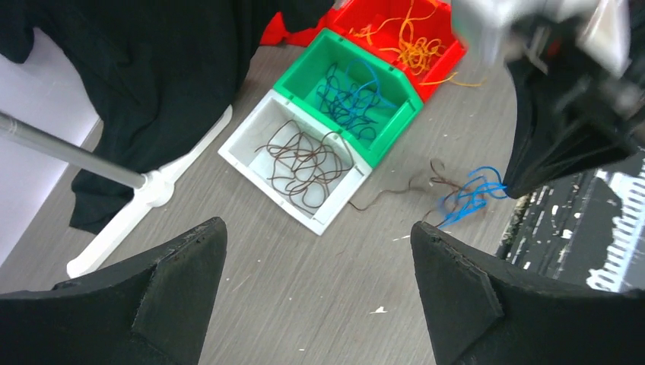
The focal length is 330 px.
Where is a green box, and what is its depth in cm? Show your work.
Location: (330, 49)
Edges: (303, 52), (401, 131)
Size in pixels = sqrt((401 - 303)**2 + (131 - 52)**2) = 126 px
Physical size ~ 18.2 cm
Distance from the camera = focal length * physical size / size in pixels = 330 * 18.2 / 126 = 47.7 cm
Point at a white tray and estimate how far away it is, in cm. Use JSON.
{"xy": [276, 109], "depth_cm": 49.0}
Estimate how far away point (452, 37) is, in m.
0.486
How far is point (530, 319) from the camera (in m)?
0.063
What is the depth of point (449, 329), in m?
0.103
